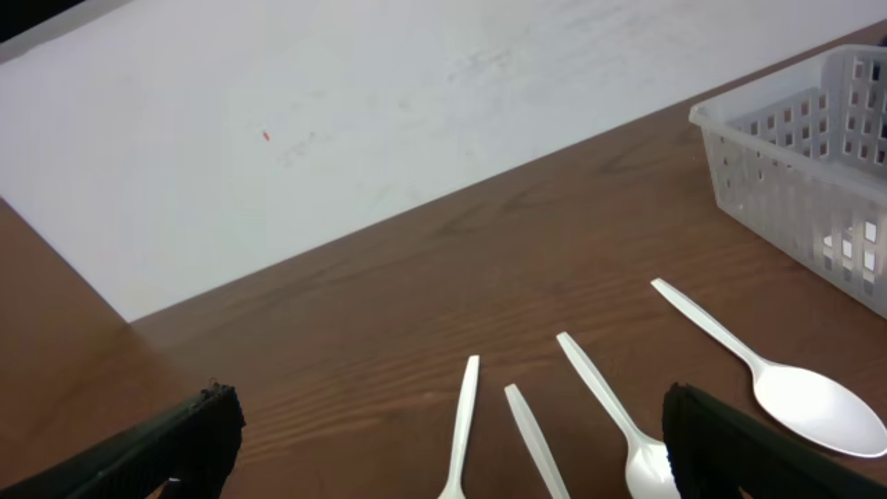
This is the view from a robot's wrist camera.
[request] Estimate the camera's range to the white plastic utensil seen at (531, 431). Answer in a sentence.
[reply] The estimated depth of the white plastic utensil seen at (531, 431) from the camera is 27.4 cm.
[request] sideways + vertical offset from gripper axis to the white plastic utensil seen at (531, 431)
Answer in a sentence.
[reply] The alignment correction needed for the white plastic utensil seen at (531, 431) in the gripper frame is 5.2 cm right and 14.7 cm down.
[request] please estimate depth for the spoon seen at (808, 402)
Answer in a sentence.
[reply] The distance from the camera to the spoon seen at (808, 402) is 22.0 cm.
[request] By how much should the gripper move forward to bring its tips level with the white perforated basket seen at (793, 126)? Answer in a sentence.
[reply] Moving straight along its axis, the tool tip reaches the level of the white perforated basket after 28.9 cm.
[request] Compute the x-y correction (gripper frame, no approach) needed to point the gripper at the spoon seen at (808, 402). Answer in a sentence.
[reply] Aligning the claw with the spoon seen at (808, 402) in the end effector's frame takes 18.0 cm right and 9.2 cm down.
